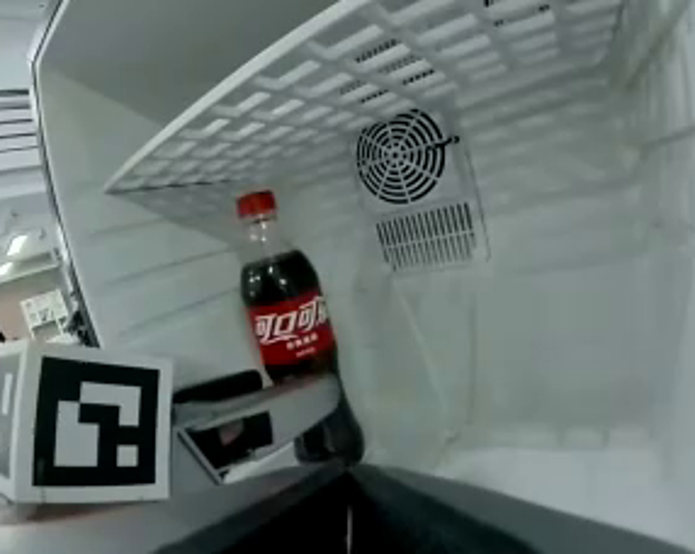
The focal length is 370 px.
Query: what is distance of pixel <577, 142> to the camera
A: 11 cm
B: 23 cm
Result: B
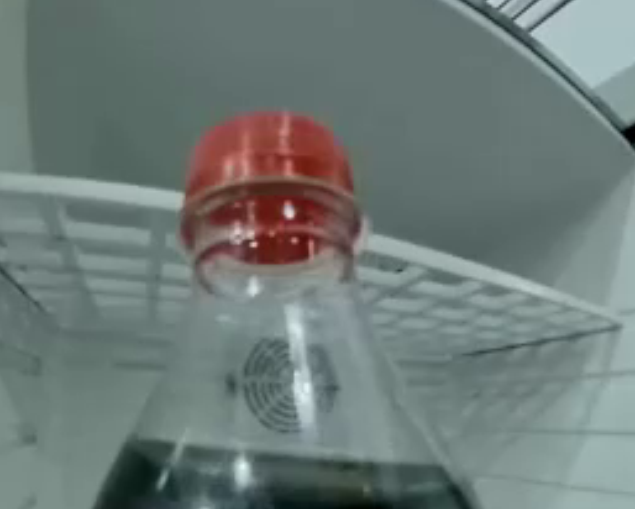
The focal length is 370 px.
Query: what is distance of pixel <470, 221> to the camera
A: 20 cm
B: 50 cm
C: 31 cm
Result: C
